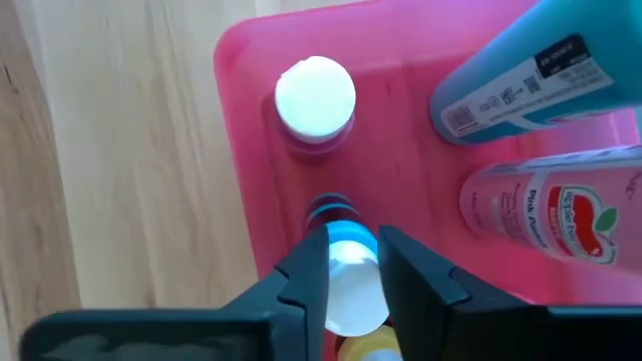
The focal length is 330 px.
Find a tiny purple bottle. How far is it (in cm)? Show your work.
Location: (315, 100)
Edge pixels: (278, 115), (355, 96)
Size in the image = sqrt((355 - 278)**2 + (115 - 96)**2) = 79 px
Actual size ~ 2.6 cm
Distance from the camera = focal length * actual size / size in the image = 330 * 2.6 / 79 = 10.9 cm
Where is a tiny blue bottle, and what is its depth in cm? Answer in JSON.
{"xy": [345, 281], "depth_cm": 10.2}
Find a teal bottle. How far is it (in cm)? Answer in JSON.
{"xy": [543, 81], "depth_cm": 11.1}
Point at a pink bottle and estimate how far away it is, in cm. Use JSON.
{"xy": [562, 217], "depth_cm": 12.4}
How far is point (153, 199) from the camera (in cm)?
20.0
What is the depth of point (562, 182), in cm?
12.6
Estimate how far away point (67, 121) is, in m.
0.20
